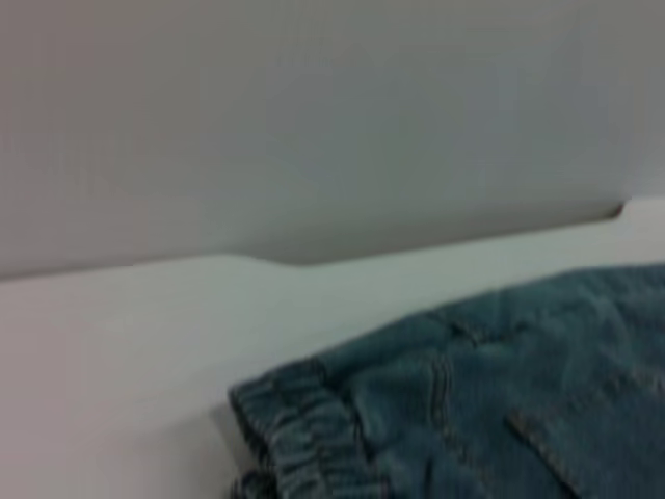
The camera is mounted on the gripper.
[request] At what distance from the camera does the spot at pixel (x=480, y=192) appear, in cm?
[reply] 46.5 cm
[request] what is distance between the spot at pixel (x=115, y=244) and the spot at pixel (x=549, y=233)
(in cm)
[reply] 32.2 cm
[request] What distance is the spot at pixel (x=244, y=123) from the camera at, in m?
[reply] 0.337 m
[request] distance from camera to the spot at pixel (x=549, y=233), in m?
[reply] 0.492 m
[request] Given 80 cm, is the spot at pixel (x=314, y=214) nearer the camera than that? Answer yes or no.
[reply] yes
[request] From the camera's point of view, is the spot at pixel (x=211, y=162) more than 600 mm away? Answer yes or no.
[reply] no
